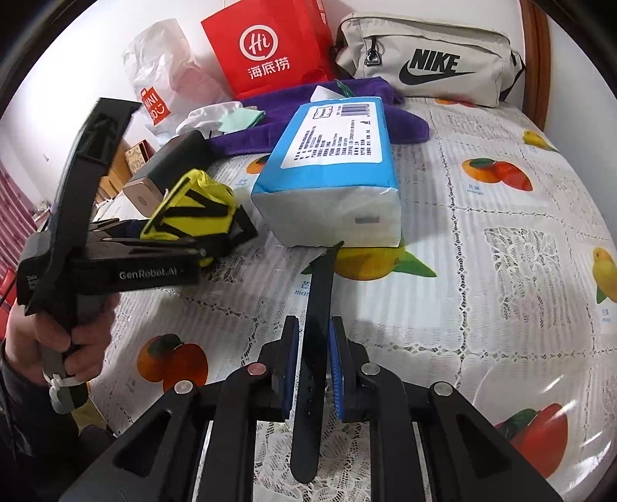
[request] dist the black strap at (314, 348) to the counter at (501, 270)? Answer in mm. Leave out the unit.
[reply] 132
[request] Which has the larger depth value, point (143, 280) or point (468, 132)?
[reply] point (468, 132)
[request] Not the pixel distance, the real one: how far is point (212, 265) from point (394, 377)? Answer in mm. Leave out the unit.
[reply] 167
[request] please estimate depth for the black strap at (314, 348)
Answer in mm. Leave out the unit.
[reply] 110
[request] How far from point (435, 320) is point (450, 377)? Answer in mm. Leave out the unit.
[reply] 34
